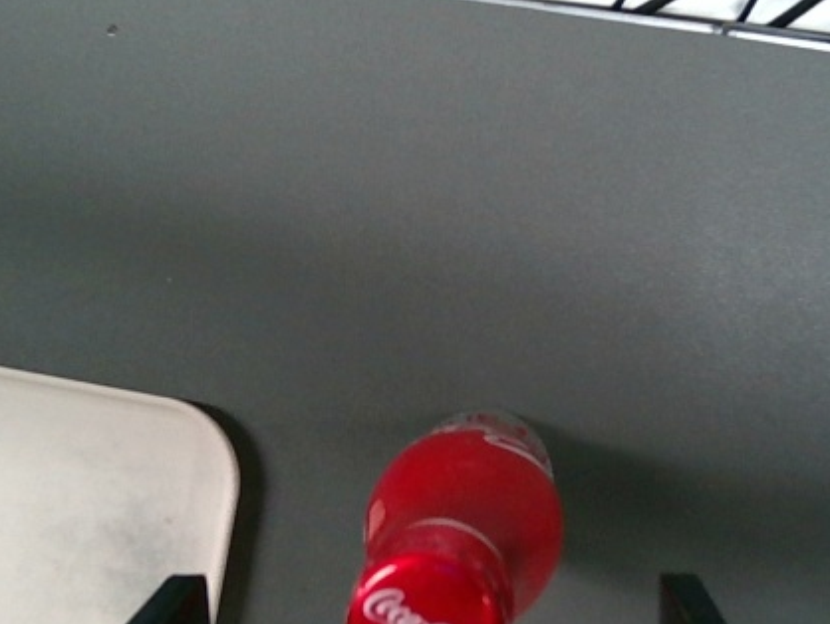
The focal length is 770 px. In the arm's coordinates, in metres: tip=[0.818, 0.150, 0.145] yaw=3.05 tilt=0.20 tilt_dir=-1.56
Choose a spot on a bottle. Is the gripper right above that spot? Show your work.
Bottle: pixel (459, 533)
Where the gripper would land: (425, 590)
Error right in the image ≈ 0.009 m
Error up in the image ≈ 0.016 m
Image right, in the arm's axes = (cos(yaw), sin(yaw)) = (cos(3.05), sin(3.05)) = (-0.996, 0.091)
Image up, in the arm's axes = (-sin(yaw), cos(yaw)) = (-0.091, -0.996)
Move = error right × image right + error up × image up = 0.009 × (-0.996, 0.091) + 0.016 × (-0.091, -0.996) = (-0.010, -0.015) m
Target = tip + move = (0.818, 0.150) + (-0.010, -0.015) = (0.808, 0.135) m
Length of the move = √((-0.010)² + (-0.015)²) = 0.018 m
Lined up (within 0.02 m)? 0.018 < 0.02, so yes
